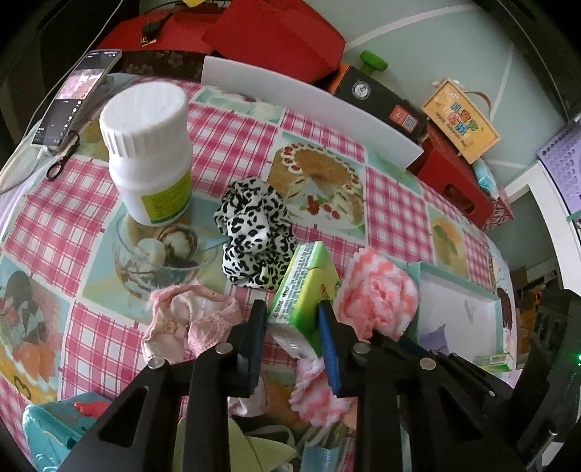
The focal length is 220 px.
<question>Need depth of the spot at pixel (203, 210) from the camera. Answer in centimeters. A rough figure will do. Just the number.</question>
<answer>18</answer>
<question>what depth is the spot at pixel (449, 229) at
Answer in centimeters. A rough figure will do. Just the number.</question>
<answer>31</answer>
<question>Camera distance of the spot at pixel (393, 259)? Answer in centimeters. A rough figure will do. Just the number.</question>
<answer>23</answer>
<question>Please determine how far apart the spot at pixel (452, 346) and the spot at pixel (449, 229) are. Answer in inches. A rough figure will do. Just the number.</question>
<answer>8</answer>
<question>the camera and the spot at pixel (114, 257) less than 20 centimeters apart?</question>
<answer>Yes.</answer>
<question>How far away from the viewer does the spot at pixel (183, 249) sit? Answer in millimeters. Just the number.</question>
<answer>159</answer>
